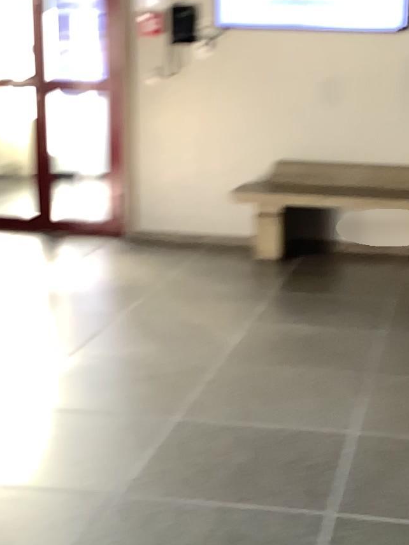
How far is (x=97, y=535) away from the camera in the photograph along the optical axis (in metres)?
2.94

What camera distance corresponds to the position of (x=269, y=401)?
3951 mm

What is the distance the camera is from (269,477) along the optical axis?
3.29 m

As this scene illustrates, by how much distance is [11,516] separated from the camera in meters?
3.07

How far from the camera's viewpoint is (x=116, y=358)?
4.49 metres

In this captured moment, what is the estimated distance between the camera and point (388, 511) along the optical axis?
3048 mm

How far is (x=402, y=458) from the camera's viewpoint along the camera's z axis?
3.43m
